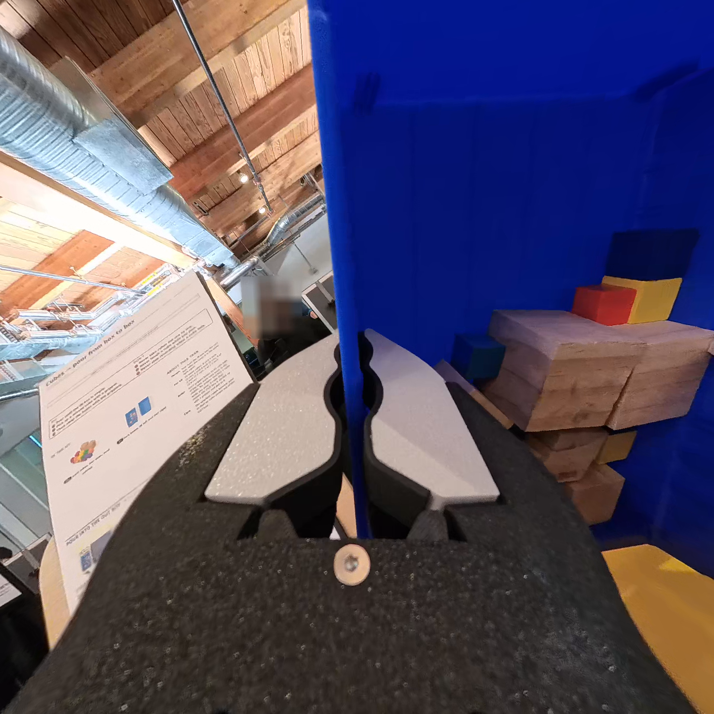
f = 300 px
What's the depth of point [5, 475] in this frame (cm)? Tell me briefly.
The camera sees point [5, 475] at a depth of 433.2 centimetres.
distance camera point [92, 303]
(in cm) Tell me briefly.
Seen from the camera, point [92, 303] lies at a depth of 459.3 centimetres.
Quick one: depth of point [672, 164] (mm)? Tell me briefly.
Looking through the camera, point [672, 164] is about 162 millimetres away.
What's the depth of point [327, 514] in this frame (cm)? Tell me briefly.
The depth of point [327, 514] is 24.0 centimetres.
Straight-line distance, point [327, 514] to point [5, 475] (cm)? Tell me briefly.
The straight-line distance between point [327, 514] and point [5, 475] is 670.4 centimetres.
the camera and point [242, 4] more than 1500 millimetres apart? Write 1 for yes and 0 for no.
1
